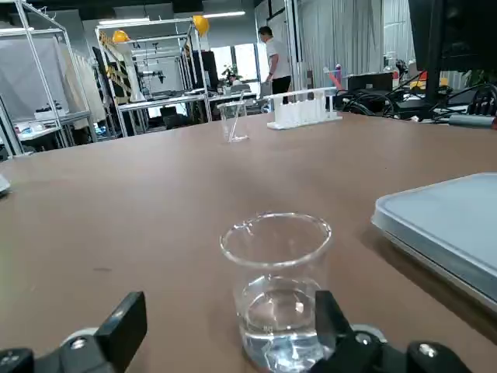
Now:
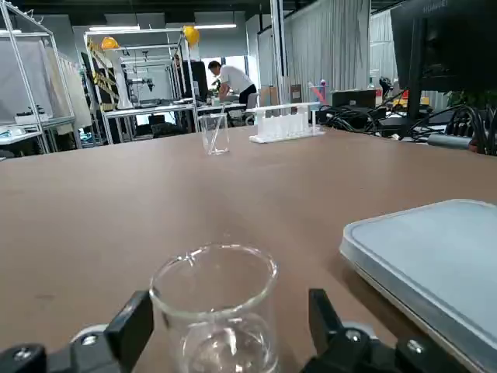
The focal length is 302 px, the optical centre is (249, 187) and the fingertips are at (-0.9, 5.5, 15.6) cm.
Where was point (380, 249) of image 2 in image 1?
[414, 218]
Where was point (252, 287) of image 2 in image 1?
[305, 248]
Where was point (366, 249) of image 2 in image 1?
[400, 218]
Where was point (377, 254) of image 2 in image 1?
[412, 222]
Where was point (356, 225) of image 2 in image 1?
[388, 198]
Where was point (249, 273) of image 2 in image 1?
[301, 236]
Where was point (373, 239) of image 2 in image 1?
[406, 209]
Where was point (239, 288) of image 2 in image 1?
[293, 248]
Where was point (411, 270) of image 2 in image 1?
[447, 235]
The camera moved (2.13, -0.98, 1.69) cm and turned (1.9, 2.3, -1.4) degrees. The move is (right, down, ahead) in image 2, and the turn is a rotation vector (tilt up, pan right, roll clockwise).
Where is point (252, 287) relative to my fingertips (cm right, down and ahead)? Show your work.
Match in image 1: (305, 248)
Lens distortion: small
Without the rotation = (305, 248) rotated by (-1.9, -2.3, 1.4) degrees = (291, 259)
Disparity in x = 291 - 252 = 39 px
Pixels from centre = 291 - 249 = 42 px
Depth = (focal length * move right - pixels from centre * move ahead) / disparity = (302 * 2.13 - 42 * 1.69) / 39 = (643.26 - 70.98) / 39 = 572.28 / 39 = 14.7 cm
Right of the camera = (x - centre x) * depth / focal length = (252 - 249) * 14.7 / 302 = 0.1 cm
Down from the camera = (y - centre y) * depth / focal length = (287 - 187) * 14.7 / 302 = 4.9 cm
From the fingertips = (right, down, depth) - fingertips = (0.1, 4.9, 14.7) - (-0.9, 5.5, 15.6) = (1.0, -0.6, -0.9) cm
Is that point where the fingertips would close? yes
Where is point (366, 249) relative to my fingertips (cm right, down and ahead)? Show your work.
Match in image 1: (400, 218)
Lens distortion: small
Without the rotation = (400, 218) rotated by (-1.9, -2.3, 1.4) degrees = (385, 231)
Disparity in x = 385 - 366 = 19 px
Pixels from centre = 385 - 249 = 136 px
Depth = (focal length * move right - pixels from centre * move ahead) / disparity = (302 * 2.13 - 136 * 1.69) / 19 = (643.26 - 229.84) / 19 = 413.42 / 19 = 21.8 cm
Right of the camera = (x - centre x) * depth / focal length = (366 - 249) * 21.8 / 302 = 8.4 cm
Down from the camera = (y - centre y) * depth / focal length = (249 - 187) * 21.8 / 302 = 4.5 cm
From the fingertips = (right, down, depth) - fingertips = (8.4, 4.5, 21.8) - (-0.9, 5.5, 15.6) = (9.3, -1.0, 6.2) cm
Is that point where the fingertips would close? no
